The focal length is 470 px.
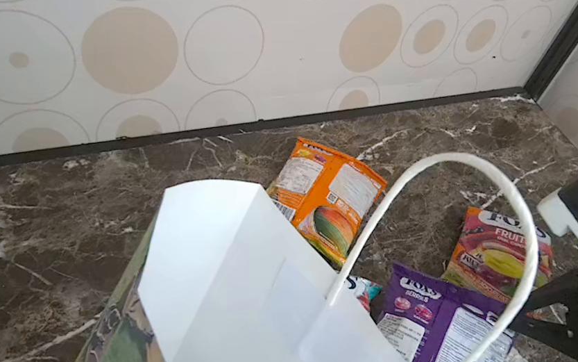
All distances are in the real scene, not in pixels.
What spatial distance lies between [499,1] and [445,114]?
7.24 inches

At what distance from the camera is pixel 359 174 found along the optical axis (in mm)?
611

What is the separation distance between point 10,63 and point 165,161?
18.0 centimetres

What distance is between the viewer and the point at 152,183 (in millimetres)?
575

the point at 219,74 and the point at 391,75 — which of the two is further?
the point at 391,75

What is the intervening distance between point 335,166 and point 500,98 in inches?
17.17

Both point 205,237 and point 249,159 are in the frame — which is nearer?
point 205,237

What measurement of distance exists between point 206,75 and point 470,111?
459 mm

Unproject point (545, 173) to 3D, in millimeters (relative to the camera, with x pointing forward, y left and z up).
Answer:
(733, -426, 11)

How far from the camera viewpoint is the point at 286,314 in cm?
21.8

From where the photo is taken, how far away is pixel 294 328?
0.216m

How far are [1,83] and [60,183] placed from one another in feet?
0.367

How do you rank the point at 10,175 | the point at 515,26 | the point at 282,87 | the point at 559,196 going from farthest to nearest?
the point at 515,26 → the point at 282,87 → the point at 10,175 → the point at 559,196

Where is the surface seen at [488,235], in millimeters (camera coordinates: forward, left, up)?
(568, -256, -65)

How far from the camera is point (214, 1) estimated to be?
56.3 centimetres

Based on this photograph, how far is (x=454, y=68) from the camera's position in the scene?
0.811 metres

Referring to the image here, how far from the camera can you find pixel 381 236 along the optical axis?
58.6cm

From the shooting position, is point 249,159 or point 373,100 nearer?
point 249,159

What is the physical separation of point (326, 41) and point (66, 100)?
337mm

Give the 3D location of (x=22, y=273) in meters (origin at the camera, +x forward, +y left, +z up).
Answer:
(0.476, 0.257, -0.086)

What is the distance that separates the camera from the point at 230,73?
642 mm

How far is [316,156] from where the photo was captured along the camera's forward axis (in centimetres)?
61.3

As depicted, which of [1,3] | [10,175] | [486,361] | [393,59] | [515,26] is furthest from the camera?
[515,26]
